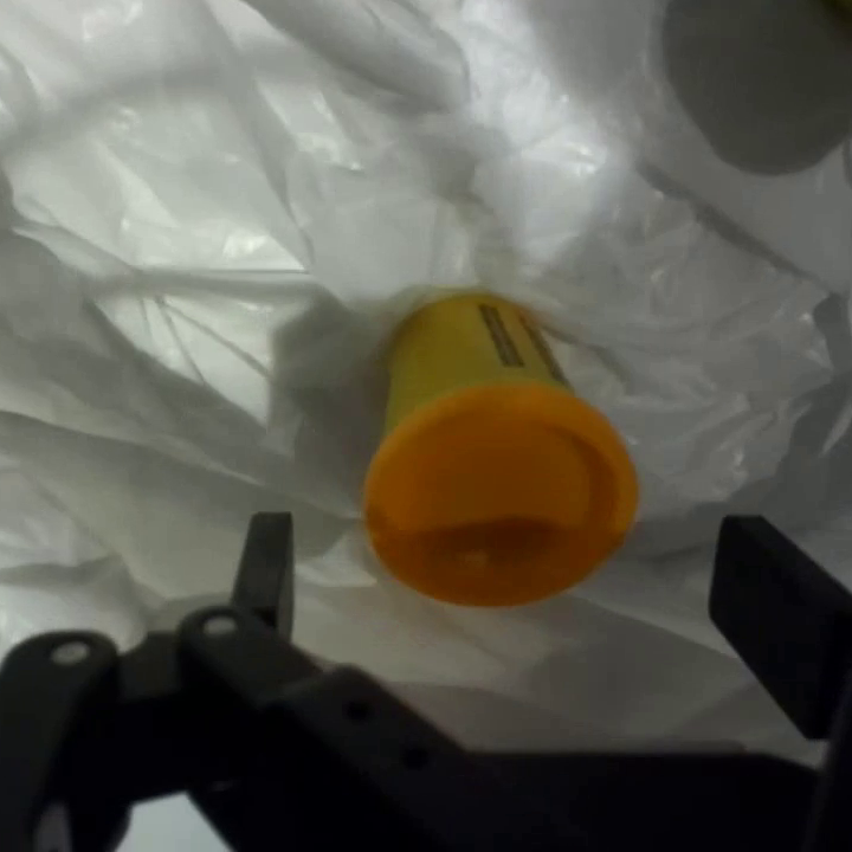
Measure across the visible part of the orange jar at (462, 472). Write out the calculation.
Physical size ≈ 4.7 cm
Edge pixels: (371, 541), (571, 390)
Size in pixels = √((571 - 371)² + (541 - 390)²) = 251 px
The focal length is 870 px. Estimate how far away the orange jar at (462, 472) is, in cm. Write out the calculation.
Distance from the camera = focal length · physical size / size in pixels = 870 · 4.7 / 251 = 16.3 cm
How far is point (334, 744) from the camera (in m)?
0.087
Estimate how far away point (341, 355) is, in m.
0.194
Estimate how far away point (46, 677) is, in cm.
10.4
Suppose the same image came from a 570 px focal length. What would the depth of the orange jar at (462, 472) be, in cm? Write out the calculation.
Distance from the camera = focal length · physical size / size in pixels = 570 · 4.7 / 251 = 10.7 cm
